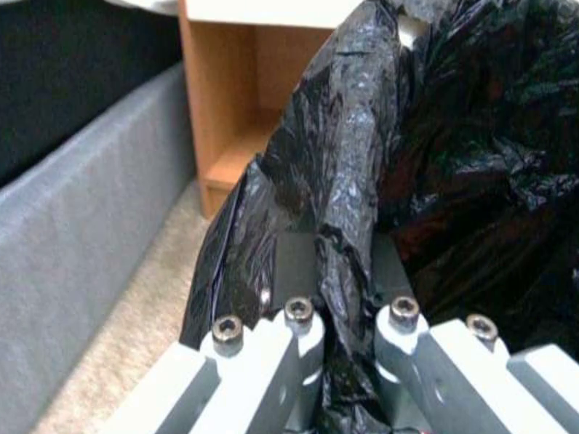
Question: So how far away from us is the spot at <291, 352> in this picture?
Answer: I'd estimate 8.5 cm.

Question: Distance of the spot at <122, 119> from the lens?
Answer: Around 52.1 cm.

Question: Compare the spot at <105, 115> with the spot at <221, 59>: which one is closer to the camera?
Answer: I'd say the spot at <105, 115>.

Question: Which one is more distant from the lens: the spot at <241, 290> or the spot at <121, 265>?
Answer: The spot at <121, 265> is more distant.

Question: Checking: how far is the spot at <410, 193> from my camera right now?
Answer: 19.0 cm.

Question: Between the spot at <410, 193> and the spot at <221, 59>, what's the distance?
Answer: ~52.7 cm

